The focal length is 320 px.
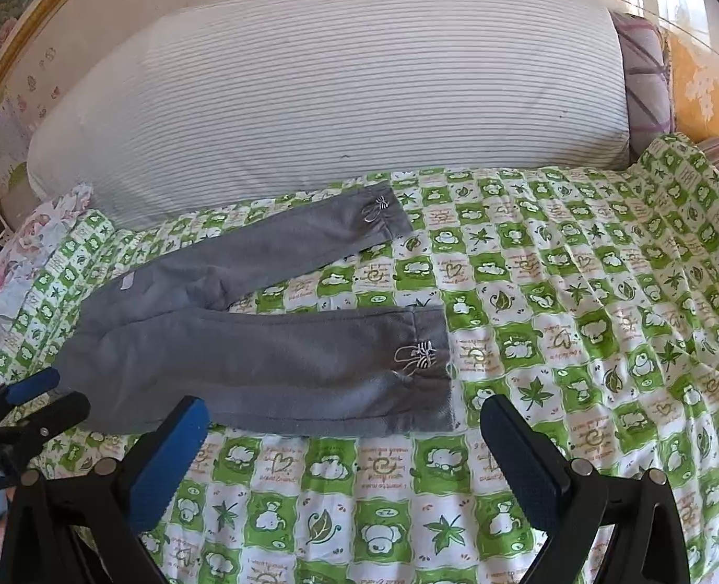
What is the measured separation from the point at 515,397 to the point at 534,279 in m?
0.128

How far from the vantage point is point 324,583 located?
0.141 metres

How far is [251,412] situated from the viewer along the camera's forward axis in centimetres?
24.1

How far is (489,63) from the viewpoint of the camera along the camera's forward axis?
0.389m

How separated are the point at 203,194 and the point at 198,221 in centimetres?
10.8

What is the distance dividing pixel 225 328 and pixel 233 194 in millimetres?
353

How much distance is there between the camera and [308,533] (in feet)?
0.550

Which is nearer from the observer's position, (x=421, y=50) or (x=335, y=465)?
(x=335, y=465)

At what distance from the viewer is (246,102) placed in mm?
452

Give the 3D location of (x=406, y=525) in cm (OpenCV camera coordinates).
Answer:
(3.1, 14.5, 16.1)

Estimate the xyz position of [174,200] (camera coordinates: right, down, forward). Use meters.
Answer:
(-0.387, -0.198, 0.578)

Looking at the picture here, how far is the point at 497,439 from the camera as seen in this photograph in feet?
0.294

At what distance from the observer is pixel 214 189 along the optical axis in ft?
1.852

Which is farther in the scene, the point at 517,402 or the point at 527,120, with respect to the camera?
the point at 527,120

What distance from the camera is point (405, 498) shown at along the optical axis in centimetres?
17.6

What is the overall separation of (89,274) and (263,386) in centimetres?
55.0

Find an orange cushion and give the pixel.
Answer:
(713, 88)

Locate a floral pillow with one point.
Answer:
(24, 266)

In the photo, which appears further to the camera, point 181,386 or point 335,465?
point 181,386

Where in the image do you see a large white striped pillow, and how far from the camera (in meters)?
(337,88), 0.441 meters
